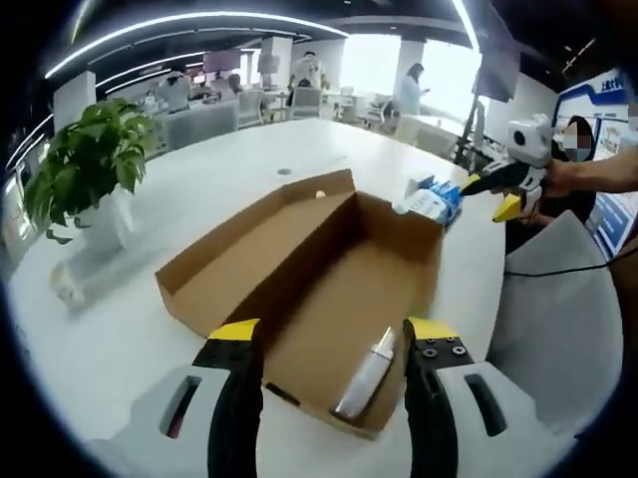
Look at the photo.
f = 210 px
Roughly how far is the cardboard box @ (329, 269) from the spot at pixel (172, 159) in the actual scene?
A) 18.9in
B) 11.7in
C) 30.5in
C) 30.5in

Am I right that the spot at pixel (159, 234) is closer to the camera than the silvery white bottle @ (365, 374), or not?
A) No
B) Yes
A) No

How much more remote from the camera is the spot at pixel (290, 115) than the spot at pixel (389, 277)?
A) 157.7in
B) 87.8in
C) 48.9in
B) 87.8in

